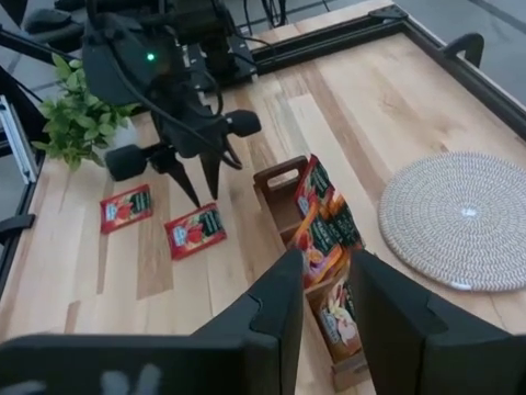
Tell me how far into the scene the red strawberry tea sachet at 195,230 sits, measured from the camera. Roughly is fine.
approx. 47 centimeters
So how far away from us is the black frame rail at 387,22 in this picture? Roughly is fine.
approx. 70 centimeters
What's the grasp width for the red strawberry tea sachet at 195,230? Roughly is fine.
approx. 7 centimeters
